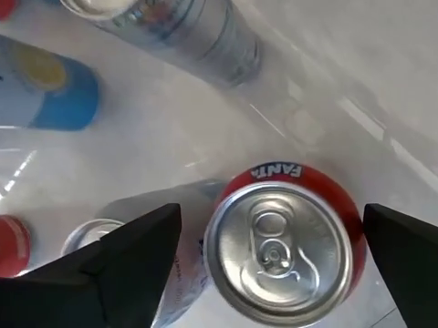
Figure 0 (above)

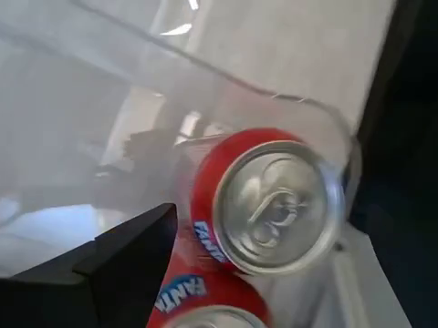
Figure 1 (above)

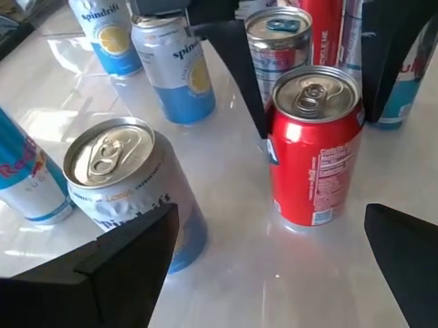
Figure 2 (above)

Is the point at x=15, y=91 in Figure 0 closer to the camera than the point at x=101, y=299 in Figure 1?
Nope

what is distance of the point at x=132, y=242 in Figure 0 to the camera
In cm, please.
About 7.5 cm

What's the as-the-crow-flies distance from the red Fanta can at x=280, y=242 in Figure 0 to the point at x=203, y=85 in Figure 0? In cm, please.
About 17.2 cm

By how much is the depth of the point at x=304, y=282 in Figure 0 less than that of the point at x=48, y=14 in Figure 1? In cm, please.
10.7 cm

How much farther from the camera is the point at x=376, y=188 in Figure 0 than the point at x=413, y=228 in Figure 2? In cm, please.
12.5 cm

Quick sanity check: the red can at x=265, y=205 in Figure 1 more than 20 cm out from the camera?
Nope

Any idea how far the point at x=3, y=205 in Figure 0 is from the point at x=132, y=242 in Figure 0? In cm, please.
About 34.1 cm

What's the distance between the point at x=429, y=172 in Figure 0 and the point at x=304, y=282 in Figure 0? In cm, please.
About 14.6 cm

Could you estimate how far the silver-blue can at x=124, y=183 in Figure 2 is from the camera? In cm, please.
About 16.8 cm

